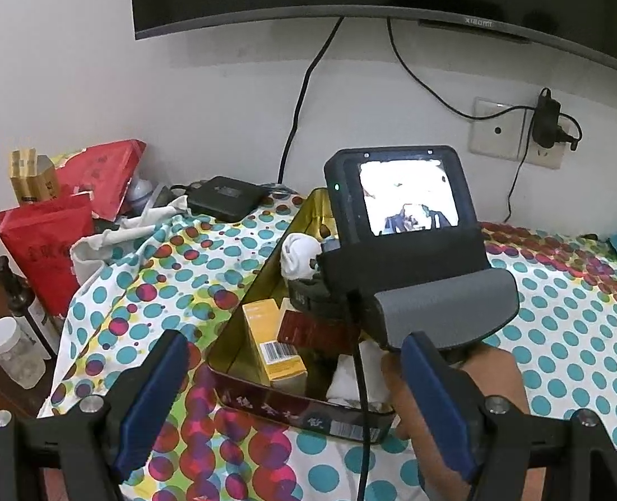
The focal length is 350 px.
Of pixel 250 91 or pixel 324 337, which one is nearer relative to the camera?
pixel 324 337

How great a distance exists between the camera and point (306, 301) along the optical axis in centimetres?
23.0

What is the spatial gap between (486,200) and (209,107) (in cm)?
50.5

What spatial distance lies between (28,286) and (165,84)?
0.429 metres

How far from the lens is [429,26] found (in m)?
0.338

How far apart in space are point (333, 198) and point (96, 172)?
56.3 centimetres

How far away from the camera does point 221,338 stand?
28.7 centimetres

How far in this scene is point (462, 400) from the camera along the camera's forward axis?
7.7cm

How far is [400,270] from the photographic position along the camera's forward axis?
0.561ft

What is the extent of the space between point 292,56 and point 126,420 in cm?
53.0

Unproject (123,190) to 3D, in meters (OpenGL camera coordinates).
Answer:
(-0.338, 0.109, -0.559)

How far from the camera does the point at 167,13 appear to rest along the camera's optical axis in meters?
0.372

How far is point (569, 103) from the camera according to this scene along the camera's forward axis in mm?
389

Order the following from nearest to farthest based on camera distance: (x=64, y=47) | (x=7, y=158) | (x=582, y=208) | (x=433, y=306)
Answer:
(x=433, y=306) → (x=582, y=208) → (x=64, y=47) → (x=7, y=158)

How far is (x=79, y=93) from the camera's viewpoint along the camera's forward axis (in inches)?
22.82

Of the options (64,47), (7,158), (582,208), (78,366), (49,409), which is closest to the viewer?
(49,409)

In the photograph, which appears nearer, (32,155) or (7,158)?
(32,155)

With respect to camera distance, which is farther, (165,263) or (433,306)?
(165,263)

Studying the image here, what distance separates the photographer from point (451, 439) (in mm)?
73

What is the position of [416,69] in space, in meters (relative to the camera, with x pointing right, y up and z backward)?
(0.162, 0.264, -0.440)

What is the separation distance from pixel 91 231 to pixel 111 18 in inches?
16.92

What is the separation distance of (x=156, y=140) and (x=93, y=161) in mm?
138

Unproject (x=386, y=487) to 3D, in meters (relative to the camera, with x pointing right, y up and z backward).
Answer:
(0.062, -0.183, -0.216)
